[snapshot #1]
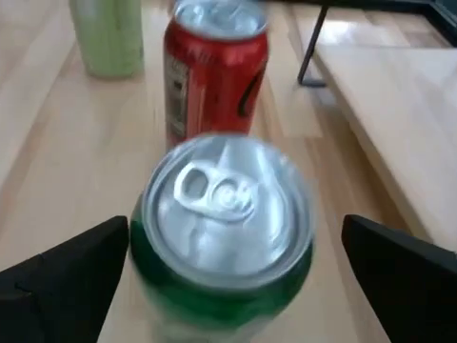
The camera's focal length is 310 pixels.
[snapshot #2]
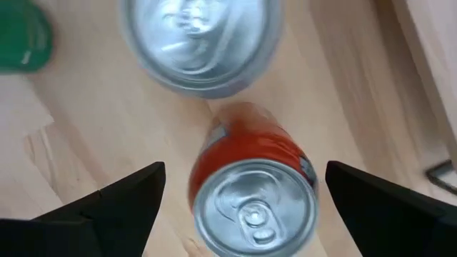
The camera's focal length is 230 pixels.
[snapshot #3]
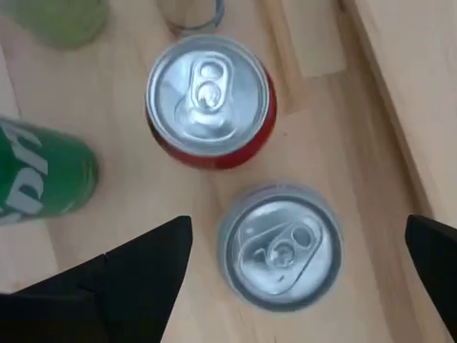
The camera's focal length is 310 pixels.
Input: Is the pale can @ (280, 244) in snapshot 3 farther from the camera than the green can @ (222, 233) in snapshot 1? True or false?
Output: True
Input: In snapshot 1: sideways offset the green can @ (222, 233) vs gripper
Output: Left 0.3 inches
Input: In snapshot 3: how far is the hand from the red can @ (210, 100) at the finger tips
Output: Roughly 2.6 inches
